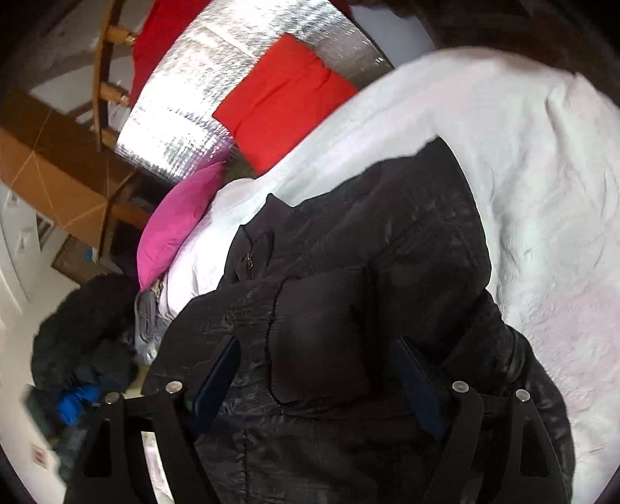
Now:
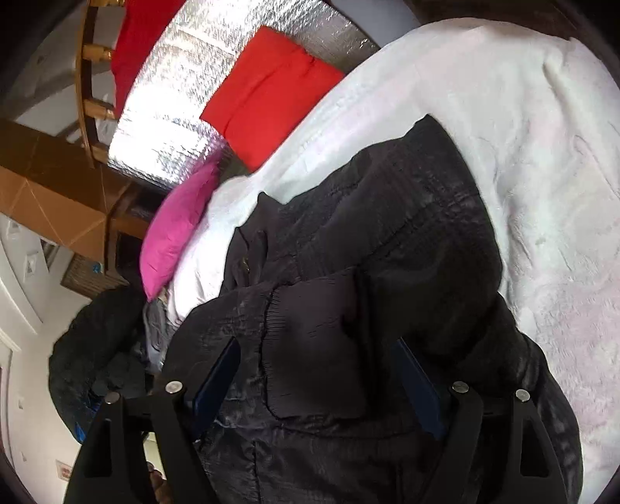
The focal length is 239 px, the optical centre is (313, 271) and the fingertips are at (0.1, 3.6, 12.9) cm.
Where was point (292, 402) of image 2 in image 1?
[296, 386]
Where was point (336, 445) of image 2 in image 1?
[336, 428]
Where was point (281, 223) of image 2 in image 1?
[289, 224]
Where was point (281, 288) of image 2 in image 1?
[290, 280]
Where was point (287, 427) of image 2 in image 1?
[288, 413]
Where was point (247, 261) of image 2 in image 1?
[251, 257]
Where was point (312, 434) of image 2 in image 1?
[313, 418]
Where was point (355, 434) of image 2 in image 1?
[357, 415]
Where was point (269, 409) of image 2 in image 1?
[272, 393]
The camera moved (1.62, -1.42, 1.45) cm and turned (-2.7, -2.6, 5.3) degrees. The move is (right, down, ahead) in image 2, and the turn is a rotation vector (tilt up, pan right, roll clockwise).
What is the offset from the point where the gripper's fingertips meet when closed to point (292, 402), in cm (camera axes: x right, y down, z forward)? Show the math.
Match in image 1: (296, 386)
Lens distortion: too large to triangulate
Estimated depth ≈ 13.4 cm
Right of the camera ≈ -1.3 cm
Down from the camera ≈ 8.2 cm
From the fingertips = (right, down, depth) - fingertips = (-1.3, 8.2, 13.4) - (0.1, 3.6, 12.9) = (-1.4, 4.6, 0.5) cm
Between the fingers? no
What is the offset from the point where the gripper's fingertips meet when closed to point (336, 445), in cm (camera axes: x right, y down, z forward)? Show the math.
Match in image 1: (336, 428)
Lens distortion: too large to triangulate
Estimated depth ≈ 12.1 cm
Right of the camera ≈ 1.4 cm
Down from the camera ≈ 10.9 cm
From the fingertips = (right, down, depth) - fingertips = (1.4, 10.9, 12.1) - (0.1, 3.6, 12.9) = (1.3, 7.3, -0.8) cm
Between the fingers? no
